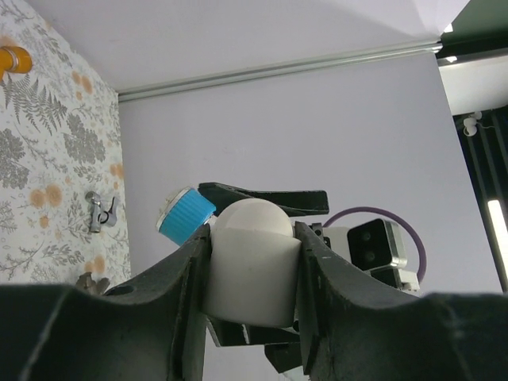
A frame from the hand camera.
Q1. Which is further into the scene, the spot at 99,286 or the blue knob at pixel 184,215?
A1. the spot at 99,286

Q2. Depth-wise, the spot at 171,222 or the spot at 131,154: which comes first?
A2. the spot at 171,222

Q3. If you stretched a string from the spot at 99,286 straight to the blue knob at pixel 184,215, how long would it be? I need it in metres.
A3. 0.510 m

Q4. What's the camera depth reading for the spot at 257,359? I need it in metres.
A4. 0.800 m

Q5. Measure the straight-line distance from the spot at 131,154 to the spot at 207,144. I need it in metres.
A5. 0.219 m

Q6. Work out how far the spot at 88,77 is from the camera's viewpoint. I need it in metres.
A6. 0.717 m

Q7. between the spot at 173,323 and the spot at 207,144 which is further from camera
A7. the spot at 207,144

